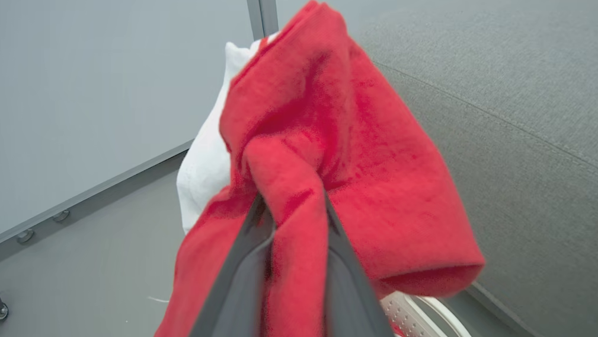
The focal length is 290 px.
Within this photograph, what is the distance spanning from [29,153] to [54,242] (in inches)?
9.22

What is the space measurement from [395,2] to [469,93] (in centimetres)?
76.2

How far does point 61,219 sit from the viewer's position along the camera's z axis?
0.67 m

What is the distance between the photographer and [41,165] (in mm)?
544

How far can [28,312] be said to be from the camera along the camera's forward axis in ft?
1.68

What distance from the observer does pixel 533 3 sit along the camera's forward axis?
17.58 inches

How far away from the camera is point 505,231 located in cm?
32.8

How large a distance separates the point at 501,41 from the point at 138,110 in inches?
25.91

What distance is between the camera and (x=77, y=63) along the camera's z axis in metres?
0.50

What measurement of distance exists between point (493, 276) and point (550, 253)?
0.09 m

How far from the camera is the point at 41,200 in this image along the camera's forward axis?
1.893 ft

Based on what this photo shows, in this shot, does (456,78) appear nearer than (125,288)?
Yes

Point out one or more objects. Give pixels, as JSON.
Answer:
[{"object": "red cloth", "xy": [331, 150]}]

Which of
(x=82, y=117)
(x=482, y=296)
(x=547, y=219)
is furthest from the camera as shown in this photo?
(x=82, y=117)

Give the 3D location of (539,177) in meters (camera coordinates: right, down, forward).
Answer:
(0.239, 0.009, 0.291)

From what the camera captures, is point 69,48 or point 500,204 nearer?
point 500,204

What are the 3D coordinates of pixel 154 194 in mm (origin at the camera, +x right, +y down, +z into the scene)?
(-367, 67, 715)

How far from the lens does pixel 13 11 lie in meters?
0.41
